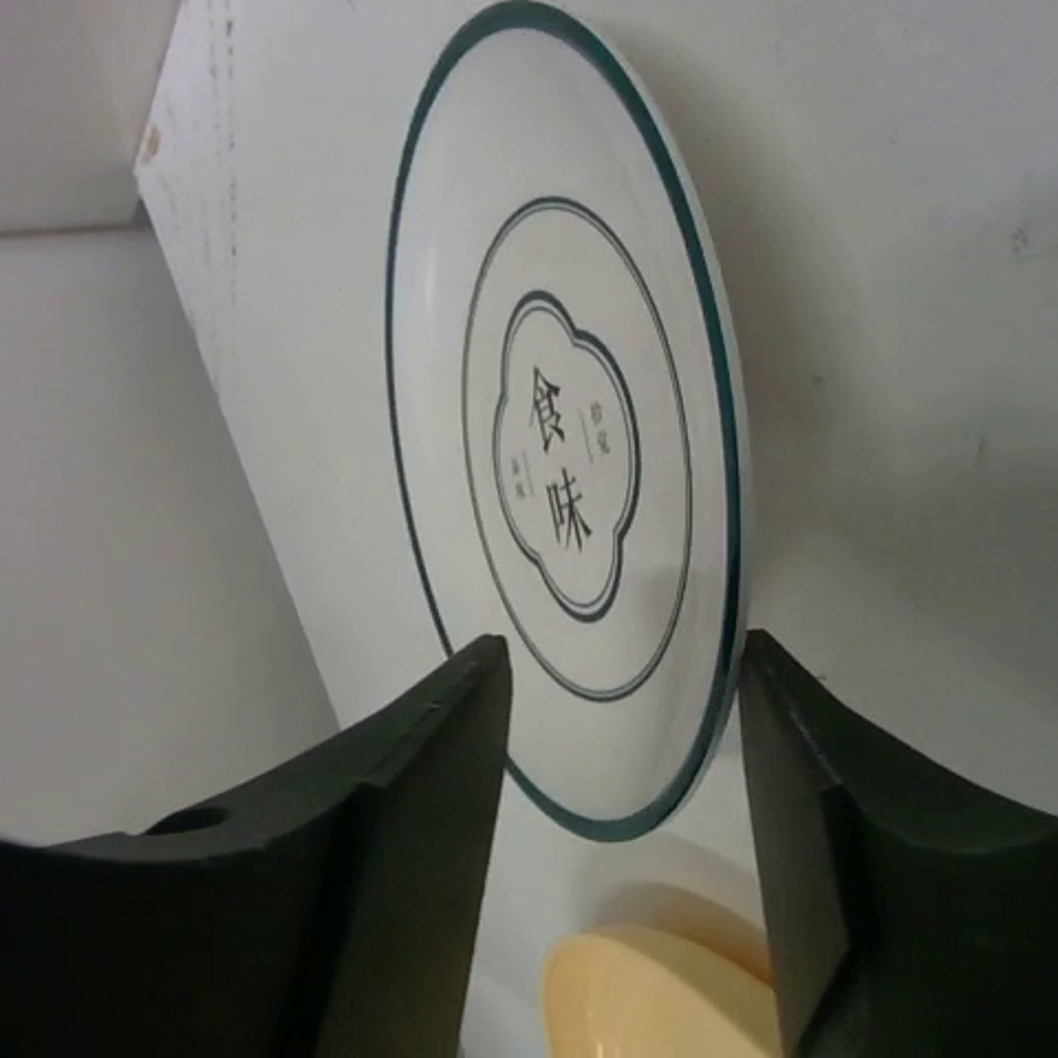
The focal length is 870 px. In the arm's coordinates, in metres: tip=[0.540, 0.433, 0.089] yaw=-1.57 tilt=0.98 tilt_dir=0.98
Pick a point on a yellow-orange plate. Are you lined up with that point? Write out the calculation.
Yellow-orange plate: at (651, 1003)
Going straight down, the gripper lands at: (805, 575)
Error right in the picture ≈ -0.060 m
Error up in the picture ≈ -0.181 m
Picture right, in the arm's axes = (cos(yaw), sin(yaw)) = (cos(-1.57), sin(-1.57)) = (0.001, -1.000)
Picture up, in the arm's axes = (-sin(yaw), cos(yaw)) = (1.000, 0.001)
Move = error right × picture right + error up × picture up = -0.060 × (0.001, -1.000) + (-0.181) × (1.000, 0.001) = (-0.181, 0.060) m
New position = tip + move = (0.540, 0.433) + (-0.181, 0.060) = (0.359, 0.493) m
Distance to move = √((-0.181)² + 0.060²) = 0.191 m
Lined up (within 0.02 m)? 0.191 ≥ 0.02, so no
